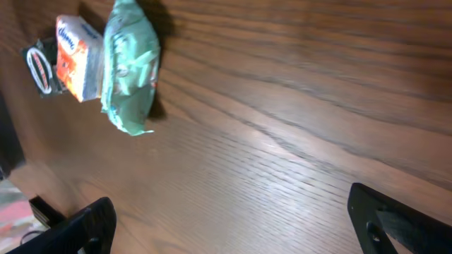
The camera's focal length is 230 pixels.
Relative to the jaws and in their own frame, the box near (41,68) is 23 cm left, 2 cm up and 21 cm forward.
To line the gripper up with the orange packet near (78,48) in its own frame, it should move 14 cm left and 5 cm up.
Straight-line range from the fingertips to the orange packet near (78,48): 21 cm.
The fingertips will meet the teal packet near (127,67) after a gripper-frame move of 8 cm left, 4 cm up and 12 cm forward.
